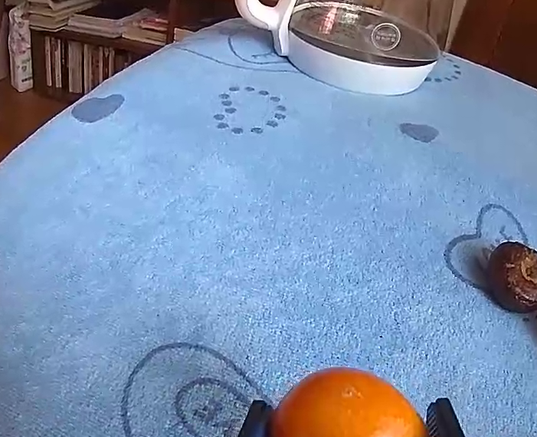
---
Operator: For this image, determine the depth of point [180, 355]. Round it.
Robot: 18 cm.
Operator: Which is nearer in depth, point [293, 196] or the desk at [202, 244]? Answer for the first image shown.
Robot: Pretty sure it's the desk at [202, 244].
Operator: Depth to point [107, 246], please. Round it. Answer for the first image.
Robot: The camera is 22 cm from point [107, 246].
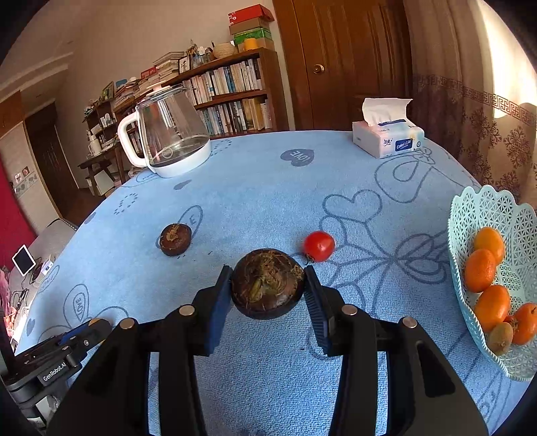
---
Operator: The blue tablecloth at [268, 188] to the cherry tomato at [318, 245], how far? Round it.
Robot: Best guess: 14 cm.
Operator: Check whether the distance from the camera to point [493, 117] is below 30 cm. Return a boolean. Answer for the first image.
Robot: False
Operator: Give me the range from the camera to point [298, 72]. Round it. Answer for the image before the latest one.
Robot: I'd say 40 cm.
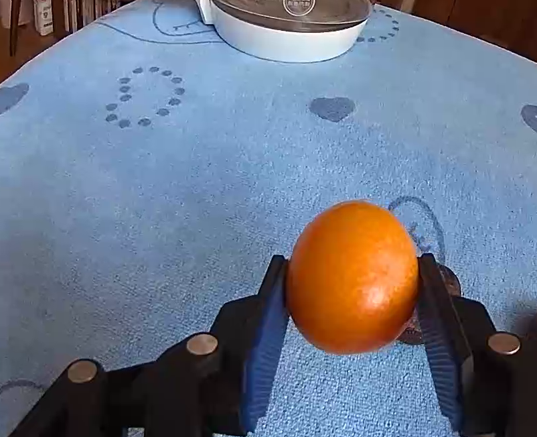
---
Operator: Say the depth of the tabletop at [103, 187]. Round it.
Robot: Roughly 21 cm.
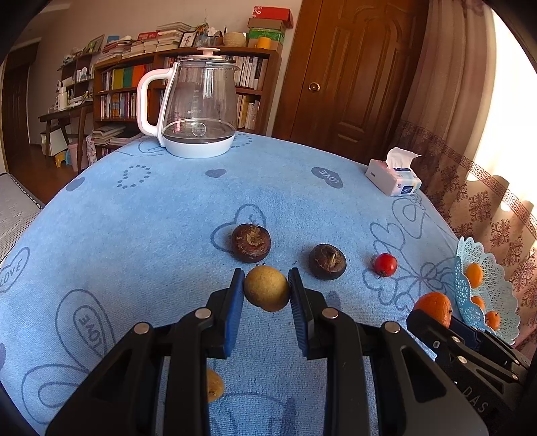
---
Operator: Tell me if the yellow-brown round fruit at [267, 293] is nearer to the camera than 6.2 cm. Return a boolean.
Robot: False
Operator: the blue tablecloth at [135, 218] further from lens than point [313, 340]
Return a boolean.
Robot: True
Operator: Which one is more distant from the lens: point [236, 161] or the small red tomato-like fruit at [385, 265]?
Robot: It would be point [236, 161].
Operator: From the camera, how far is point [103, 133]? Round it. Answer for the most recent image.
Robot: I'd estimate 126 cm.
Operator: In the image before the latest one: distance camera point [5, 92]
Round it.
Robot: Around 24 cm.
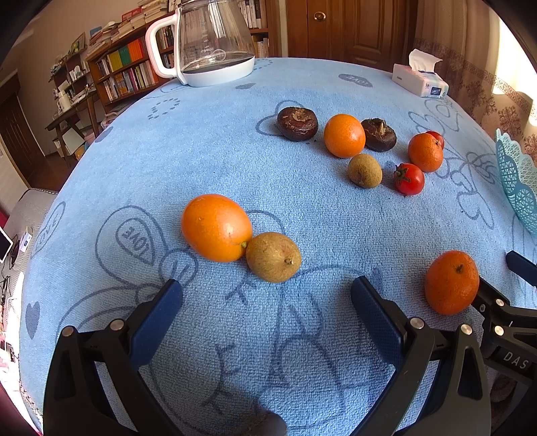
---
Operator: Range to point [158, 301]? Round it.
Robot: Roughly 8 cm.
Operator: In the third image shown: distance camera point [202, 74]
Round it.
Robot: The camera is 28 cm from point [202, 74].
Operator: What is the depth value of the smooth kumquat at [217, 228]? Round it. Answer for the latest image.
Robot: It's 10 cm away.
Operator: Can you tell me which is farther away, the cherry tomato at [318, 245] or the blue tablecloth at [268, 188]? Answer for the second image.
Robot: the blue tablecloth
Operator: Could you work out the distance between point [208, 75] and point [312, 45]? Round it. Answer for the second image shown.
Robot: 69 cm
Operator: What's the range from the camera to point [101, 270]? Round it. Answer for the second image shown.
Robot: Roughly 22 cm.
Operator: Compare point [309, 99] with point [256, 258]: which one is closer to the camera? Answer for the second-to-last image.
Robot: Point [256, 258] is the nearer one.
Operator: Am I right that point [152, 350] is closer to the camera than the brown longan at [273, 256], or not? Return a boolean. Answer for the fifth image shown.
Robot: True
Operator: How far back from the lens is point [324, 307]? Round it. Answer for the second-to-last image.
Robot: About 8 cm.
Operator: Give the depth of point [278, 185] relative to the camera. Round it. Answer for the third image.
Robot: That's 23 cm.
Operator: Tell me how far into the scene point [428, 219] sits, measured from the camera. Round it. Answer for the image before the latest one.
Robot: 35 cm, roughly.
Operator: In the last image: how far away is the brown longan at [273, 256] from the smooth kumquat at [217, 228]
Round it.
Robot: About 3 cm, straight-line.
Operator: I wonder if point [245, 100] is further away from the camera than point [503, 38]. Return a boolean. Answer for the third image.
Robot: False
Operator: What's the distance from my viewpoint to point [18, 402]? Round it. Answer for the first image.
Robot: Depth: 15 cm.
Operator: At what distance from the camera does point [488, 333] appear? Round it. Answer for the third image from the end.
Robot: About 8 cm.
